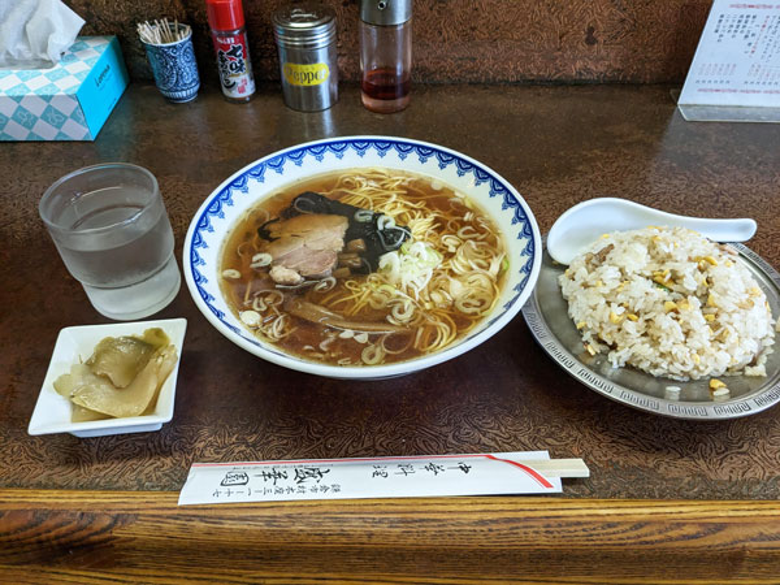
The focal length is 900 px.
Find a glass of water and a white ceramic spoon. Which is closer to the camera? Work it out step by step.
Glass of water: pixel (115, 238), depth ≈ 49.1 cm
White ceramic spoon: pixel (628, 219), depth ≈ 56.3 cm
Comparison: 49.1 < 56.3
Closer to the camera: glass of water
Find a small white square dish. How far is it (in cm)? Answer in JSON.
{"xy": [81, 351], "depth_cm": 49.1}
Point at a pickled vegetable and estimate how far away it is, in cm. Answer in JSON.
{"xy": [120, 377], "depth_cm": 47.6}
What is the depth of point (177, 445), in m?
0.476
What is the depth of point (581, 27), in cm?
71.9
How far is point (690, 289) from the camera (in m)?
0.488
